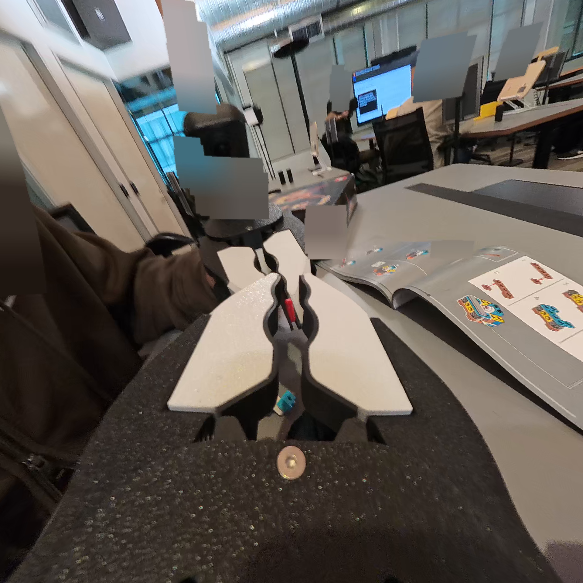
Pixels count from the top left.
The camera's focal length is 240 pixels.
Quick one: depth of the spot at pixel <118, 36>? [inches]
Approximately 118 inches.
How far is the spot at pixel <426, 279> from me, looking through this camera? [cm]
Around 25 centimetres.
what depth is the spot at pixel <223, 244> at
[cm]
About 20 centimetres.
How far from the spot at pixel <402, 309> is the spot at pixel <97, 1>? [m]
~4.77 metres
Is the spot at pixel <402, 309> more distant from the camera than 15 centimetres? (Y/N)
Y
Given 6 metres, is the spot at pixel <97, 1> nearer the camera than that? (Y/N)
Y
